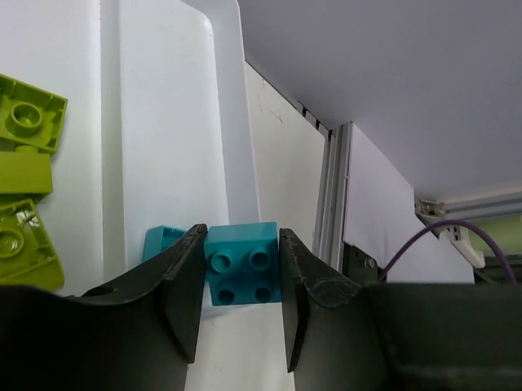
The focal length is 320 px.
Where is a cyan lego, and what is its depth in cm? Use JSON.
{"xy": [241, 254], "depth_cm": 13.4}
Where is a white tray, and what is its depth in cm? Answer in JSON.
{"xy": [149, 72], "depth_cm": 24.0}
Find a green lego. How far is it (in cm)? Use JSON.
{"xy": [31, 112], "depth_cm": 16.4}
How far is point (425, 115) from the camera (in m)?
0.437
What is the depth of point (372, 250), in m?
0.435
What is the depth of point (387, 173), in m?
0.527
